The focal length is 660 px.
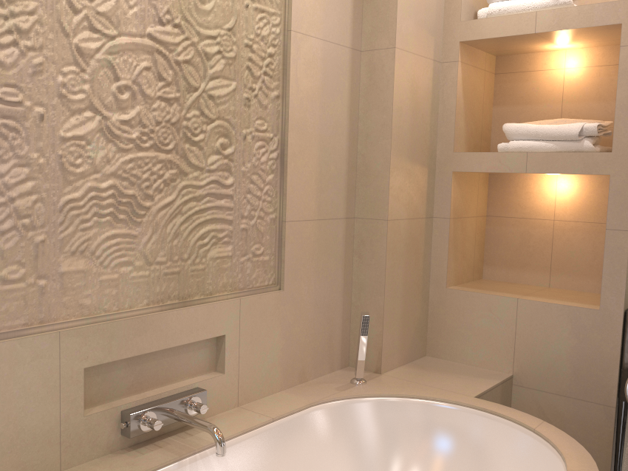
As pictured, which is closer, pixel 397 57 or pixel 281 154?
pixel 281 154

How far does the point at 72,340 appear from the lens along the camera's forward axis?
1621 mm

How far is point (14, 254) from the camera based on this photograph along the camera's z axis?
1.51 meters

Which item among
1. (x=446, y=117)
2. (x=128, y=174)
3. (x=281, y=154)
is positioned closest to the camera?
(x=128, y=174)

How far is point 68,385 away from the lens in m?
1.62

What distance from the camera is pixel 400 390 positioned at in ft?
7.76

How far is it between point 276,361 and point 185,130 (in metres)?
0.87

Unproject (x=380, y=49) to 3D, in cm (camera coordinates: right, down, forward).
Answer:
(25, -70, 247)

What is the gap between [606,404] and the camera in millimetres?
2406

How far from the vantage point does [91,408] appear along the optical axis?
1.72 metres

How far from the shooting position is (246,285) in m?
2.15

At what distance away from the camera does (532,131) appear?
2564 millimetres

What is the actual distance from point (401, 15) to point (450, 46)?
1.13 ft

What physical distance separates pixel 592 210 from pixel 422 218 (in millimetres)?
715

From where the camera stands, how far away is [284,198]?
224 cm

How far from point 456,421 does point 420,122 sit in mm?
1153

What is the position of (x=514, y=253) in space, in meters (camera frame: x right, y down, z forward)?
(0.90, 0.08, 2.97)

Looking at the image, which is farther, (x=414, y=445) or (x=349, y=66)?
(x=349, y=66)

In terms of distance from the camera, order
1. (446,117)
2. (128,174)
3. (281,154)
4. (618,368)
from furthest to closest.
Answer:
(446,117) → (618,368) → (281,154) → (128,174)

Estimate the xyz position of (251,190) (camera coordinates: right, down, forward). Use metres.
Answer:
(-0.20, -0.15, 2.13)

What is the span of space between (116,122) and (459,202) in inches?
62.5

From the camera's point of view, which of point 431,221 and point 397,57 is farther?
point 431,221

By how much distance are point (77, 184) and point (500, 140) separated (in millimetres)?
1990
